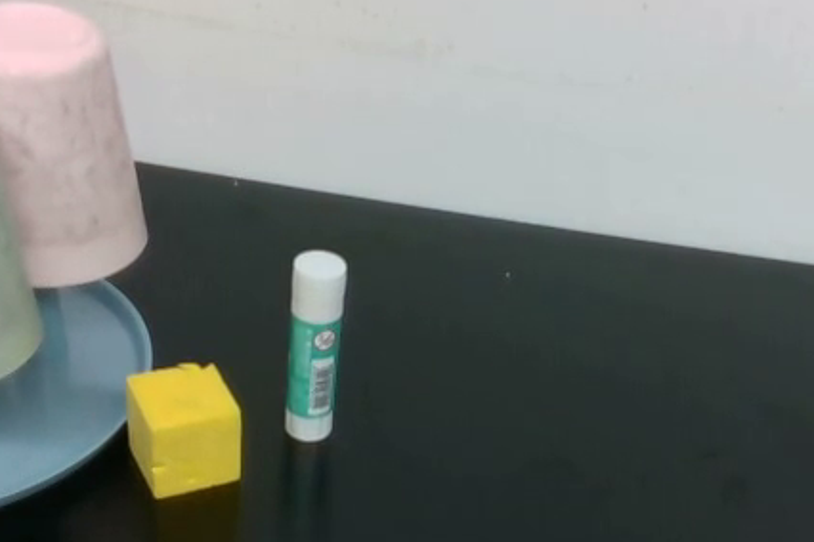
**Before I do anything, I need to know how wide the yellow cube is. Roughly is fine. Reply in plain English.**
Looks like 0.04 m.

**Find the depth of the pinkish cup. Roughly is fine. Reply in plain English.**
Estimated at 0.33 m.

